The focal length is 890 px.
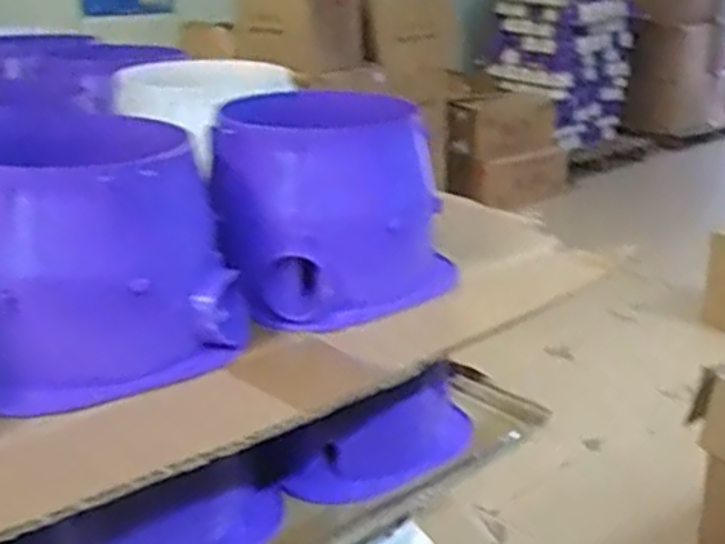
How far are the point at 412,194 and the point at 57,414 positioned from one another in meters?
0.203

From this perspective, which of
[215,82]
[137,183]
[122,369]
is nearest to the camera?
[137,183]

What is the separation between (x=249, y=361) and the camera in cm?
42.5

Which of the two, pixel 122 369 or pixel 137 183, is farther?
pixel 122 369

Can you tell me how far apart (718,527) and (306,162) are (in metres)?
2.083

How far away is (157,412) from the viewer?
38.5cm

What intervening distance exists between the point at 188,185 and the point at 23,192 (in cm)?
7.2

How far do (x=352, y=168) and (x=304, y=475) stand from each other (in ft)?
0.573

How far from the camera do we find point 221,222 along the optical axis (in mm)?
466

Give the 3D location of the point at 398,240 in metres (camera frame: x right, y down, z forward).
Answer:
(0.019, -0.017, 0.469)

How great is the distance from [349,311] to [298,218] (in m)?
0.054

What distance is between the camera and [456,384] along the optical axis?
581 mm

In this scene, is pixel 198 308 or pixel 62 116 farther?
pixel 62 116

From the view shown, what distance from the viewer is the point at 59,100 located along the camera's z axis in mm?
508

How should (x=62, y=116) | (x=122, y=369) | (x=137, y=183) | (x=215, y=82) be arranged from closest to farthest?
(x=137, y=183) < (x=122, y=369) < (x=62, y=116) < (x=215, y=82)

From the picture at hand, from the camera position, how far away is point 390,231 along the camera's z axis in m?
0.462

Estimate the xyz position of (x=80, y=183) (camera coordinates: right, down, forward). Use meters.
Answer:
(-0.112, -0.035, 0.361)

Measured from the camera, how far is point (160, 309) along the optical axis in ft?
1.296

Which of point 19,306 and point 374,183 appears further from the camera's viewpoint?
point 374,183

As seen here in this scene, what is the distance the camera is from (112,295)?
383 mm

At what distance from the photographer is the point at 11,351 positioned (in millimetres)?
402

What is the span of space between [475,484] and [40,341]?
2.559 metres

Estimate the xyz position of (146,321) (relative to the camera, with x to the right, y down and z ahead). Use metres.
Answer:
(-0.096, 0.022, 0.400)
